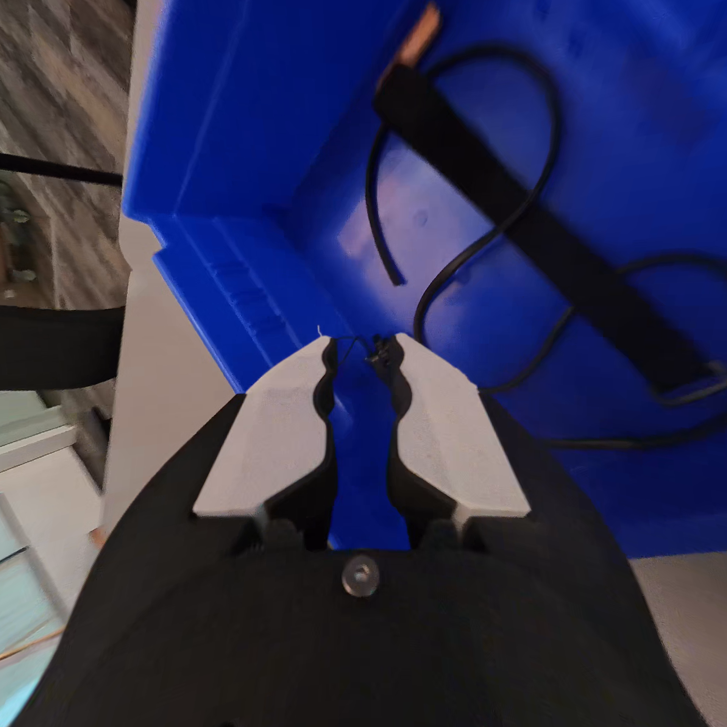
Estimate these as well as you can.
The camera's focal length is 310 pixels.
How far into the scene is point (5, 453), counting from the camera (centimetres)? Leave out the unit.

335

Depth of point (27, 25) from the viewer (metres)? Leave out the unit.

1.67

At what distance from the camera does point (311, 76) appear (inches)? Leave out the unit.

7

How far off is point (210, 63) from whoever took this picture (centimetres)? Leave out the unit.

14

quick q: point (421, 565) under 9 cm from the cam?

yep

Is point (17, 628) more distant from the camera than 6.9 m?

nope

